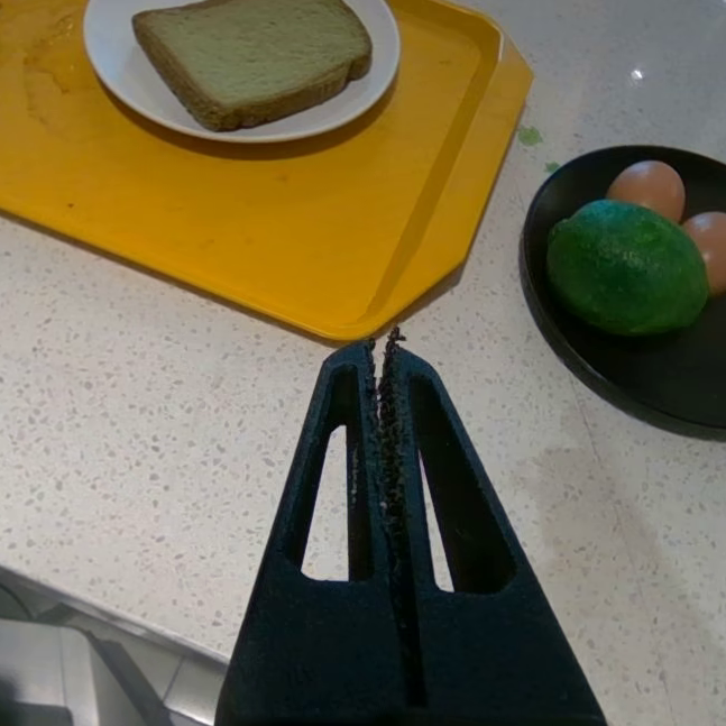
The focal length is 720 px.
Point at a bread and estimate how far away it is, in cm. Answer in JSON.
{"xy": [255, 58], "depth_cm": 44.5}
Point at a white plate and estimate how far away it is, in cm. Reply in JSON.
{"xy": [126, 70], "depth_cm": 44.3}
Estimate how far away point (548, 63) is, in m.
0.506
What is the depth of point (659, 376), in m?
0.388
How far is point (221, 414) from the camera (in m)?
0.360
